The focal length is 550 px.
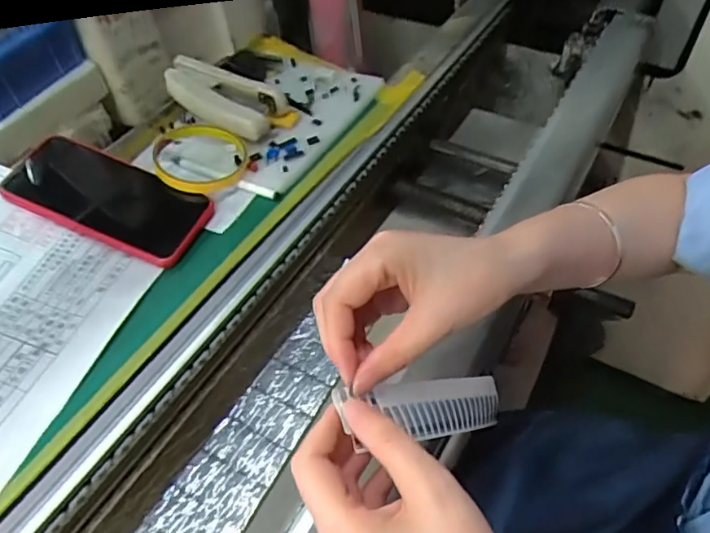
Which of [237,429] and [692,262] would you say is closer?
[692,262]

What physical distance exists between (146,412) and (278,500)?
123mm

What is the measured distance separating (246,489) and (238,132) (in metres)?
0.311

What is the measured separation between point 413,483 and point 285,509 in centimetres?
20.6

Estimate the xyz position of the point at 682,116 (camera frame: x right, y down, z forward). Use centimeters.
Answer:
(41.6, -19.0, 70.0)

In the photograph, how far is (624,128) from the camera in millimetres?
755

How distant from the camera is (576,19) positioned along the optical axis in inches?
33.86

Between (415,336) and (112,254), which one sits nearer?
(415,336)

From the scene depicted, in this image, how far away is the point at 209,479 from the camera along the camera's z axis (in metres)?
0.439

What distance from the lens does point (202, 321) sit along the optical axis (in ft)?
1.323

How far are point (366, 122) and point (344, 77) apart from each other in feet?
0.236

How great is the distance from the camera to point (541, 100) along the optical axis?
79.3 centimetres

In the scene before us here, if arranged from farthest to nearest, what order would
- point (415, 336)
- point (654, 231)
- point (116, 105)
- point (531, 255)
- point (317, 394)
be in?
point (116, 105), point (317, 394), point (654, 231), point (531, 255), point (415, 336)

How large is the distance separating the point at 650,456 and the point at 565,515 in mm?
92

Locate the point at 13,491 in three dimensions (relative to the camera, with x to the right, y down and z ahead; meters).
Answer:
(-0.205, 0.135, 0.331)

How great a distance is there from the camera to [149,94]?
24.47 inches

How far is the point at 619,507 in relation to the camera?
425 millimetres

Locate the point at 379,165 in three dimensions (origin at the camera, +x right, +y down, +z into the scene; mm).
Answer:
(23, -98, 538)

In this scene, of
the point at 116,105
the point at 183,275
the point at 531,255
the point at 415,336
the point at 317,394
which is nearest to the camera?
the point at 415,336

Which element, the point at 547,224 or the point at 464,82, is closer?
the point at 547,224

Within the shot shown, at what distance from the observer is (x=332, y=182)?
0.497 meters

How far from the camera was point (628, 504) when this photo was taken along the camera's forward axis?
0.424 metres

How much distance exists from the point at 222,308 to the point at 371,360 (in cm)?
17.9
